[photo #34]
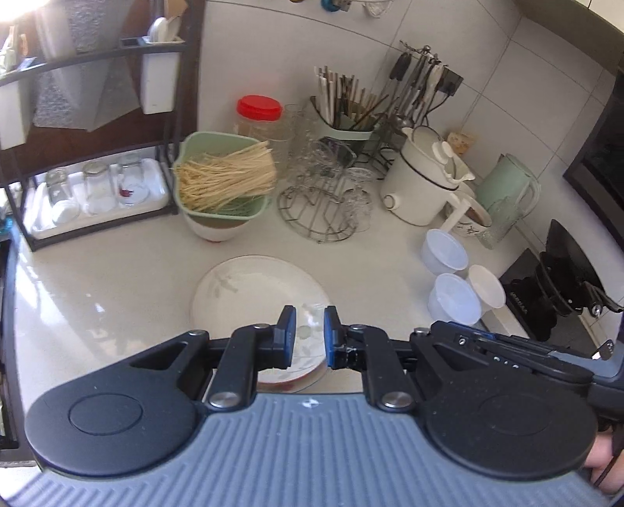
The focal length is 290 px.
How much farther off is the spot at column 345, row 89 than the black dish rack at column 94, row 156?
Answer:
Around 7.6 inches deeper.
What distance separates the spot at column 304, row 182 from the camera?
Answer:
21.7 inches.
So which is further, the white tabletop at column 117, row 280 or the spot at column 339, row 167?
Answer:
Probably the spot at column 339, row 167.
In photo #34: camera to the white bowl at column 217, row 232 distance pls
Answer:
It's roughly 16.5 inches from the lens.
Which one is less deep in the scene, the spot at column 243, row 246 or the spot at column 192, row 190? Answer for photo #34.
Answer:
That's the spot at column 192, row 190.
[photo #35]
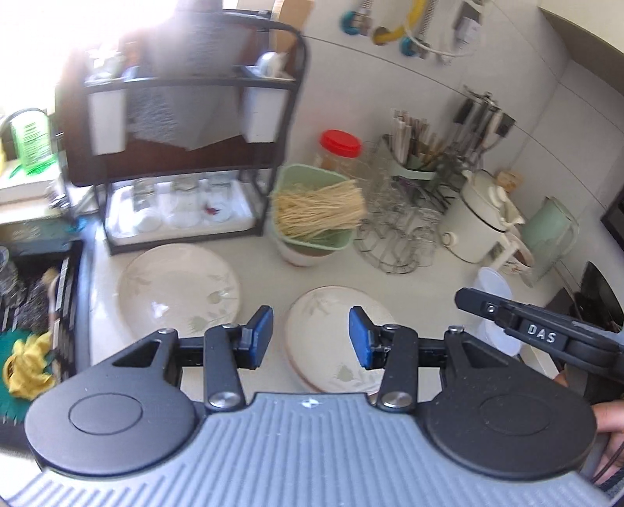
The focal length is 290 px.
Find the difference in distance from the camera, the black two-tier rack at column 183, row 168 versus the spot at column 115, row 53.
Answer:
9.5 inches behind.
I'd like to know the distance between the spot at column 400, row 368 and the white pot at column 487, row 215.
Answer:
I'd say 27.0 inches.
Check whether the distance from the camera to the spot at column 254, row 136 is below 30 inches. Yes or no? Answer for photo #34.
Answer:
Yes
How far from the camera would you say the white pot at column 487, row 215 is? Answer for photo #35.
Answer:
The depth is 24.4 inches.
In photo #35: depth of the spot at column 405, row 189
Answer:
That's 25.2 inches.
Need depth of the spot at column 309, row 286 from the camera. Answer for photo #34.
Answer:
Around 17.0 inches.
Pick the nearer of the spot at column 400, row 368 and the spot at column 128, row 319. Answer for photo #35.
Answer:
The spot at column 400, row 368 is the nearer one.
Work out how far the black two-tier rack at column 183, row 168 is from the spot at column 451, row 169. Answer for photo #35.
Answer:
About 28.3 inches apart.
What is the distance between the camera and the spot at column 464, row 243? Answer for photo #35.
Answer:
It's 27.1 inches away.
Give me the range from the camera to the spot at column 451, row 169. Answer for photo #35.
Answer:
The depth is 30.9 inches.
